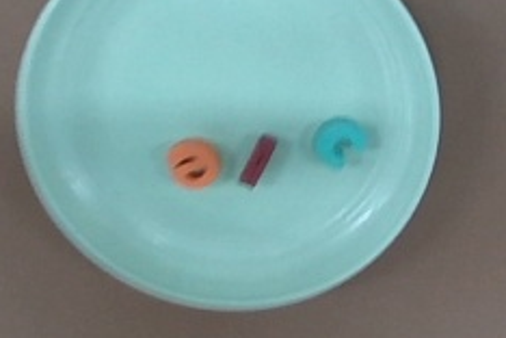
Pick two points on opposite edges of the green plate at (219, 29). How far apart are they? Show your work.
Actual size ≈ 19.8 cm
Opposite edges: (18, 111), (440, 111)
Size in the image = 440 - 18 = 422 px
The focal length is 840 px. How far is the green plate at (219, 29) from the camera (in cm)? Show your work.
Distance = focal length × actual size / size in the image = 840 × 19.8 / 422 = 39.4 cm
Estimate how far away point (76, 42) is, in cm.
40.2
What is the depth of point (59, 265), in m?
0.461
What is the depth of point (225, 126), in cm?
41.9
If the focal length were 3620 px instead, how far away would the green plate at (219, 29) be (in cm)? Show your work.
Distance = focal length × actual size / size in the image = 3620 × 19.8 / 422 = 169.8 cm
